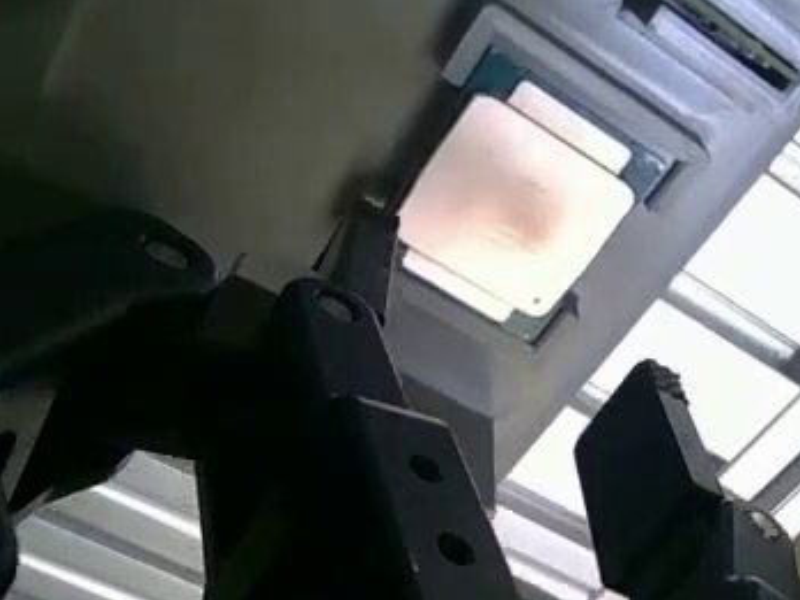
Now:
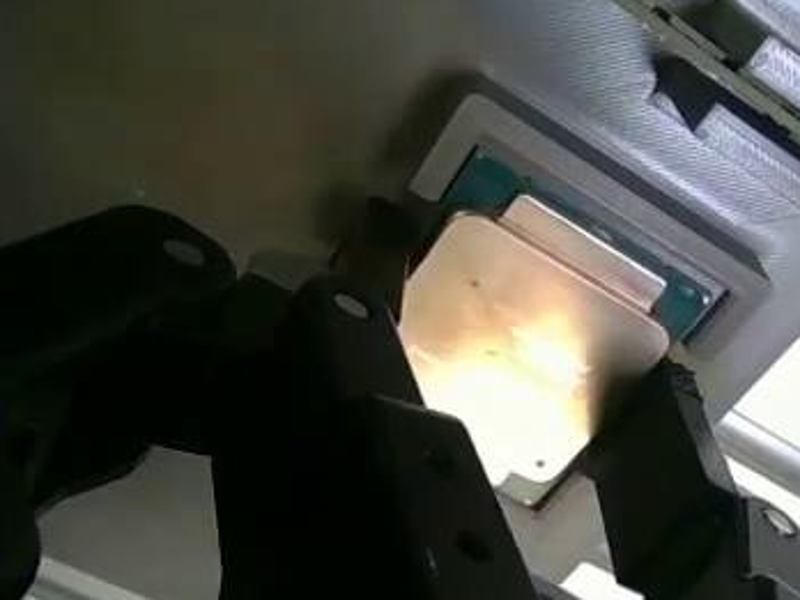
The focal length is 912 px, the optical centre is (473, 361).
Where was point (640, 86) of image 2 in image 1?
[611, 4]
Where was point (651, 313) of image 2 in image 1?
[620, 176]
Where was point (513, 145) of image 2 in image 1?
[518, 44]
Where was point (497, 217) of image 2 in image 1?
[505, 99]
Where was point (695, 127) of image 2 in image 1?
[647, 22]
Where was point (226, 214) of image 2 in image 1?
[300, 102]
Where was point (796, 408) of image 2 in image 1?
[736, 270]
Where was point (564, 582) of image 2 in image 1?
[554, 419]
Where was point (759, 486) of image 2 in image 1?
[710, 346]
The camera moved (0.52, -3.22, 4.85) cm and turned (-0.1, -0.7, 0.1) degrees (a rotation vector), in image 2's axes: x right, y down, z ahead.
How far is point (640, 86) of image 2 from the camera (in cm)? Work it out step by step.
Same point in image 1: (611, 4)
Lens distortion: small
Corrected for the turn = (611, 4) rotated by (0.1, 0.7, -0.1) degrees = (622, 1)
Disparity in y = 1 - 86 = -85 px
Pixels from centre = 1 - 361 = -360 px
Depth = (focal length * move down - pixels from centre * move ahead) / disparity = (912 * (-3.22) - (-360) * 4.85) / (-85) = (-2936.64 - (-1746)) / (-85) = -1190.64 / (-85) = 14.0 cm
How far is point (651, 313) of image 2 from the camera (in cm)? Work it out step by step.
Same point in image 1: (620, 176)
Lens distortion: small
Corrected for the turn = (620, 176) rotated by (0.1, 0.7, -0.1) degrees = (631, 174)
Disparity in y = 174 - 313 = -139 px
Pixels from centre = 174 - 361 = -187 px
Depth = (focal length * move down - pixels from centre * move ahead) / disparity = (912 * (-3.22) - (-187) * 4.85) / (-139) = (-2936.64 - (-906.95)) / (-139) = -2029.69 / (-139) = 14.6 cm
